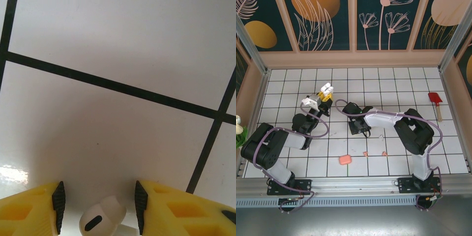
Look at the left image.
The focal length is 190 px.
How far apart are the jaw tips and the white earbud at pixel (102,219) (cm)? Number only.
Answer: 1.2
